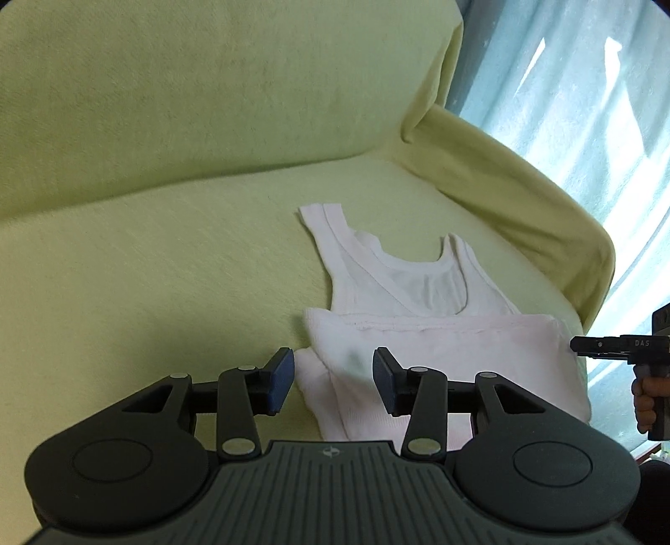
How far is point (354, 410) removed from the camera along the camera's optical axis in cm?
16.5

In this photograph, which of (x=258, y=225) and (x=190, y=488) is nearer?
(x=190, y=488)

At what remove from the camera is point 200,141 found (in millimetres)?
238

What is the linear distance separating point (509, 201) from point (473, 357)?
0.491 metres

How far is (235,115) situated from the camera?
245mm

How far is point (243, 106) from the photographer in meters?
0.244

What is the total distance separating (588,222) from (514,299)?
1.106ft

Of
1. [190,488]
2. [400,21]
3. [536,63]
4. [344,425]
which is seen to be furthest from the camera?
[536,63]

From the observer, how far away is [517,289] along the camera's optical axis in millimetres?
412

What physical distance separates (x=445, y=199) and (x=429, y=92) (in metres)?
0.244

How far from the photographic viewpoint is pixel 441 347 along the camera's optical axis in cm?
23.1

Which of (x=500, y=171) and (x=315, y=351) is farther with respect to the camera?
(x=500, y=171)

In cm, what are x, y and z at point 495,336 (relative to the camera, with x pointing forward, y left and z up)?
(26.2, -15.8, -5.1)

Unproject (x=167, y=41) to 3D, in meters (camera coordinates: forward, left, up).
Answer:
(0.142, 0.112, 0.166)

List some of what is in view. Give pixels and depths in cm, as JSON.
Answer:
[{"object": "green sofa seat", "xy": [168, 259], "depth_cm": 20.0}]

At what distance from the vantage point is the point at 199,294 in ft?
0.629

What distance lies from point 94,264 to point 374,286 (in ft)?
0.741

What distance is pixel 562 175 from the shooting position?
0.615 m
